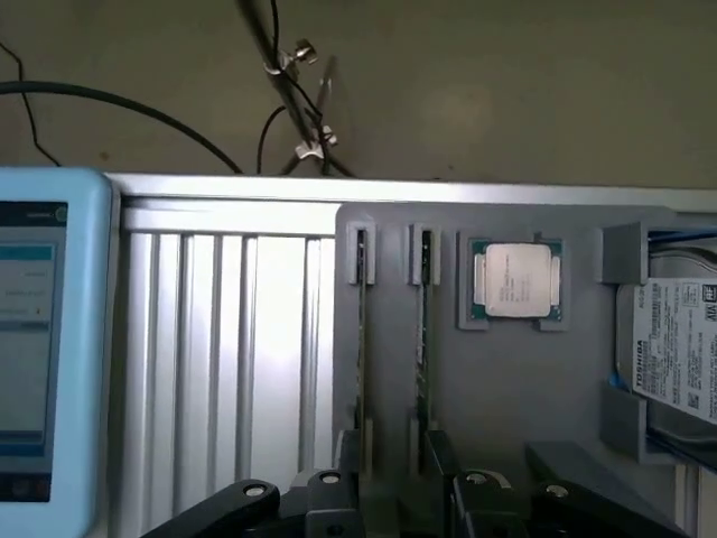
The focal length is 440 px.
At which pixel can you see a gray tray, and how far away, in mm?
[503, 392], 263 mm

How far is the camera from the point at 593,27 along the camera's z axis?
1131 mm

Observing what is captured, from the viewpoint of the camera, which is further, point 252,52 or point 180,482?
point 252,52

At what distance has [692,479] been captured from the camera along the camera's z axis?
0.884ft

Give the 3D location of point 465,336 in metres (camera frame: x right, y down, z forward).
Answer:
(0.064, 0.037, 0.264)

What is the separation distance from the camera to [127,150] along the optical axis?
3.701 ft

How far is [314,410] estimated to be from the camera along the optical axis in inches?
10.82

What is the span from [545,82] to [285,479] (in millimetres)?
1180

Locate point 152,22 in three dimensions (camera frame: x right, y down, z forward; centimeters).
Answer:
(-53.5, -65.7, 114.0)

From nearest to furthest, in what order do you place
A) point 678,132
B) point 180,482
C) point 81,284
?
point 81,284
point 180,482
point 678,132

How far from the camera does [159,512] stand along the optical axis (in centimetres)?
27.2

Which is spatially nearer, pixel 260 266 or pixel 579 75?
pixel 260 266

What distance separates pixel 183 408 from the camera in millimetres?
274

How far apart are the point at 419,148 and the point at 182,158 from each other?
60.7 centimetres

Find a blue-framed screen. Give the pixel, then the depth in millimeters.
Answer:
(34, 336), 241 millimeters

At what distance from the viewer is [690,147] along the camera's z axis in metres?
1.10

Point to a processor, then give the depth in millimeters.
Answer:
(513, 280), 251 millimeters

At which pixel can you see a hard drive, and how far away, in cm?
[671,360], 20.9 cm

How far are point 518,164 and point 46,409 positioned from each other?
110.8cm

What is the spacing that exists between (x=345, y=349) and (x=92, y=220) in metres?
0.16

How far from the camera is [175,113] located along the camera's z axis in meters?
1.13
